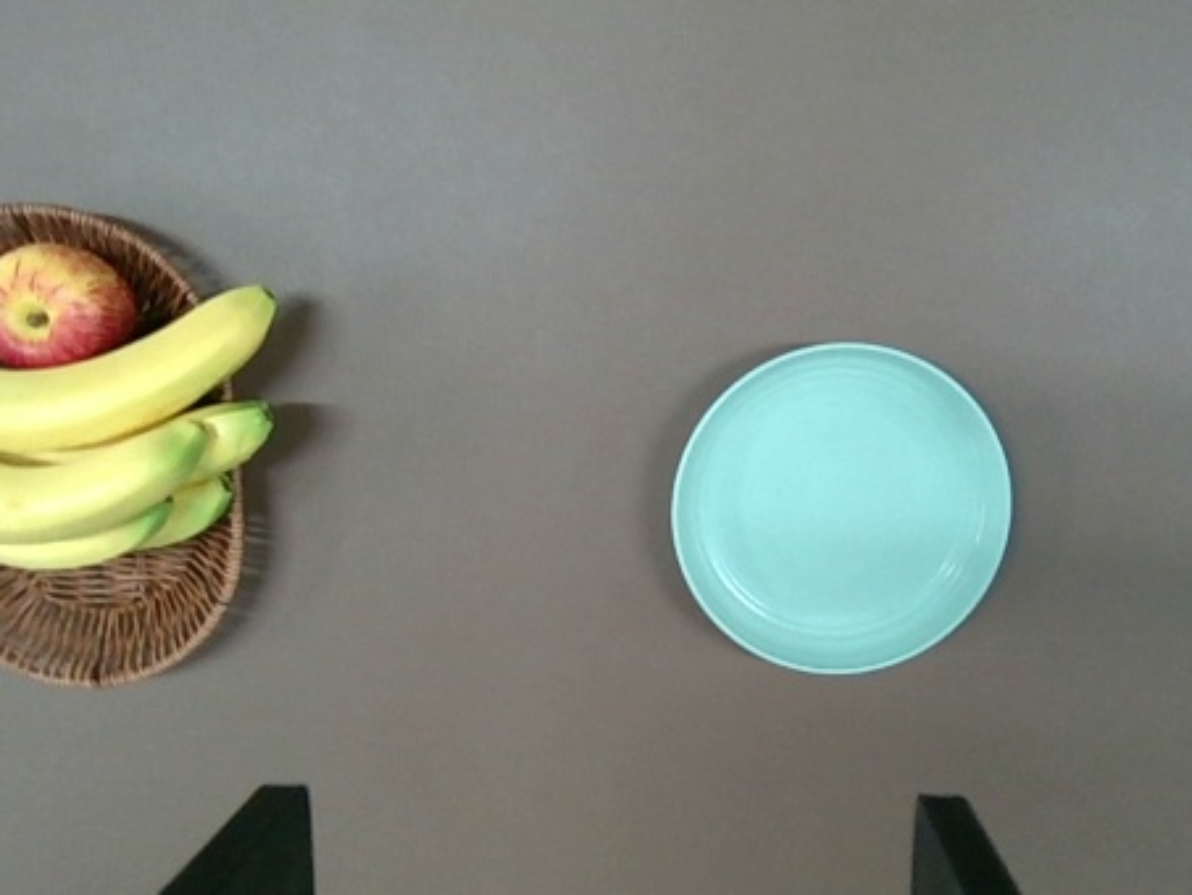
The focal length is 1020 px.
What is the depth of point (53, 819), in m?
0.66
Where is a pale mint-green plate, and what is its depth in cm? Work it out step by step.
Pixel: (843, 480)
Opposite edges: (672, 508), (1009, 508)
Apparent span = 1009 − 672 = 337 px
Actual span ≈ 19.8 cm
Distance from the camera = focal length × actual span ÷ apparent span = 1020 × 19.8 ÷ 337 = 59.9 cm
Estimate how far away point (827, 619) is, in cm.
62.4
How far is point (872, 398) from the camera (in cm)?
60.1
